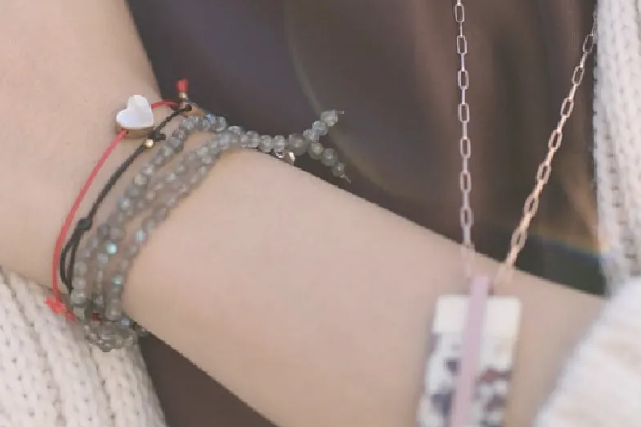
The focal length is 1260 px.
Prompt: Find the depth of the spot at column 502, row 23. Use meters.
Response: 0.327 meters

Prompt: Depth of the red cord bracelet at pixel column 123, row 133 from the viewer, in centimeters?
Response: 30.3 centimeters

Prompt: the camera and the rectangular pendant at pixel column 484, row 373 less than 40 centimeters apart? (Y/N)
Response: Y

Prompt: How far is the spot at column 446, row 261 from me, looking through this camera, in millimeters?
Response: 284 millimeters

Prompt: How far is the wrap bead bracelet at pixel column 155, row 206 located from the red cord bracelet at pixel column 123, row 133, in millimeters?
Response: 21 millimeters

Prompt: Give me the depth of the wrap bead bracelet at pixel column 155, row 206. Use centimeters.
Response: 29.2 centimeters

